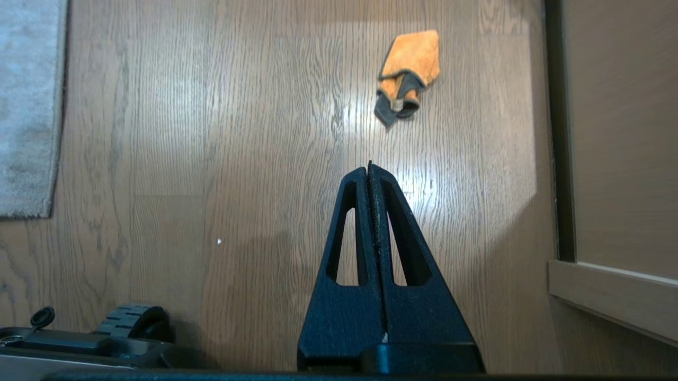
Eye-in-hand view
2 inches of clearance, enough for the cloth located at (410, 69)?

no

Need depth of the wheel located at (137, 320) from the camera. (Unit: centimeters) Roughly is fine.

49

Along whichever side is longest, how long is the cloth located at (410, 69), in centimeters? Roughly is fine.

19

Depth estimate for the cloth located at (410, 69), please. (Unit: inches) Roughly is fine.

23

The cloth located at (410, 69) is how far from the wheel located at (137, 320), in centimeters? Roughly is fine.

58

